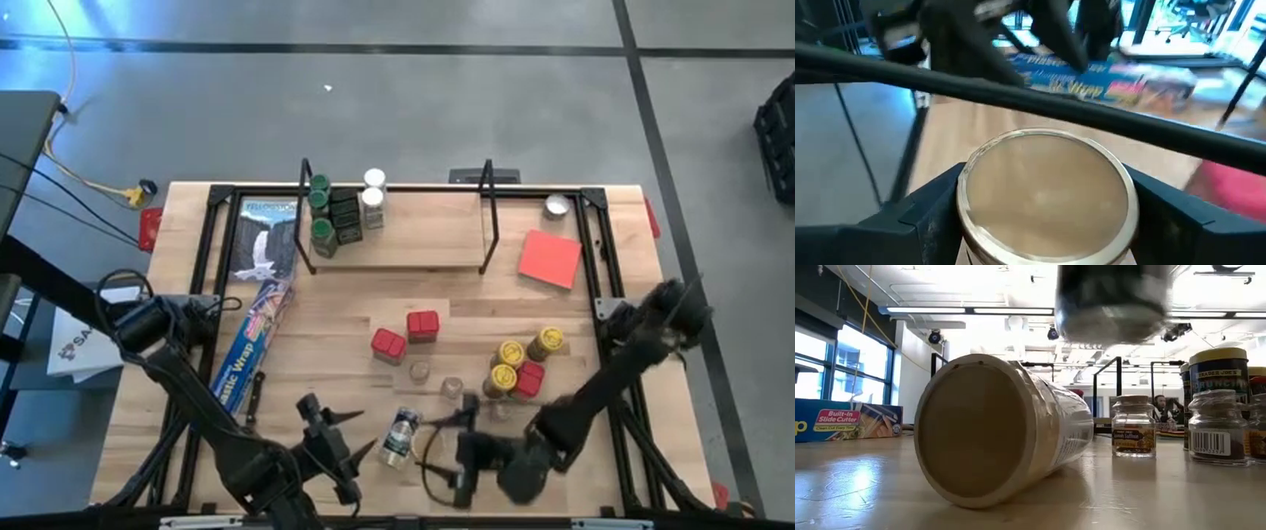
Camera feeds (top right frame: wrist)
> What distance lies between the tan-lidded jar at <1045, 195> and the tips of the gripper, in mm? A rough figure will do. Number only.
24
